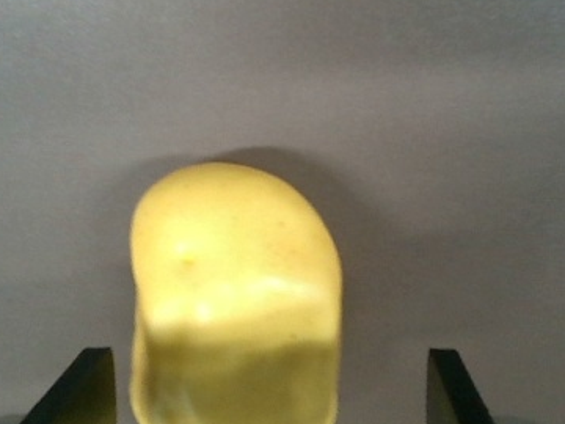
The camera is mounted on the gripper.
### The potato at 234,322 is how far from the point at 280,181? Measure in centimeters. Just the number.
4.0

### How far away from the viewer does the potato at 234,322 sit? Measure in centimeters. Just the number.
14.7

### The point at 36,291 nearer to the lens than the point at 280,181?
No

